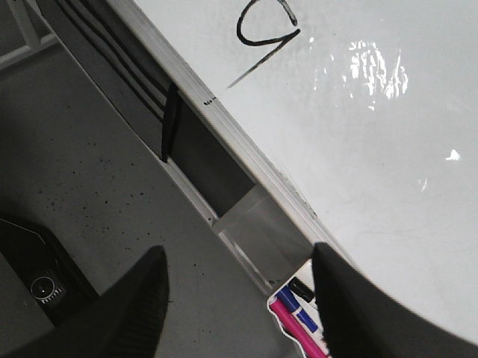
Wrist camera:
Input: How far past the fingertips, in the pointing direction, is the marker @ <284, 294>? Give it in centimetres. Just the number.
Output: 25.4
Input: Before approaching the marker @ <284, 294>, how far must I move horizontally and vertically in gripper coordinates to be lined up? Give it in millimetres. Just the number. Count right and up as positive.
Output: (53, -217)
